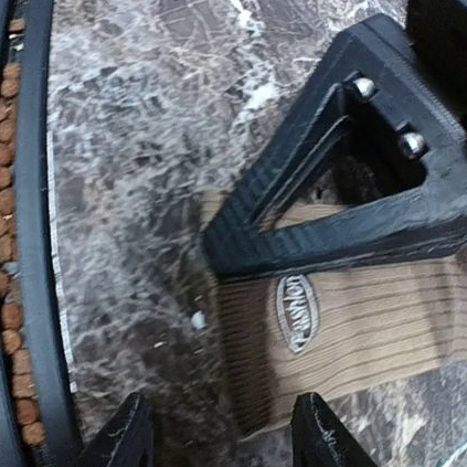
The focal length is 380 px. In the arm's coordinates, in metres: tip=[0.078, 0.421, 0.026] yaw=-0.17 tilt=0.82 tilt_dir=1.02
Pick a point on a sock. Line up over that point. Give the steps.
Sock: at (400, 319)
Where the gripper would land: (206, 401)
Offset right in the image ≈ 0.083 m
Offset up in the image ≈ 0.023 m
Image right, in the arm's axes = (cos(yaw), sin(yaw)) = (cos(-0.17), sin(-0.17)) = (0.986, -0.169)
Image up, in the arm's axes = (-sin(yaw), cos(yaw)) = (0.169, 0.986)
Move = offset right * image right + offset up * image up = 0.083 * (0.986, -0.169) + 0.023 * (0.169, 0.986) = (0.086, 0.009) m
Target = tip + move = (0.078, 0.421) + (0.086, 0.009) = (0.164, 0.430) m
Distance to move = sqrt(0.086^2 + 0.009^2) = 0.086 m
Lined up already (within 0.02 m)? 0.086 >= 0.02, so no
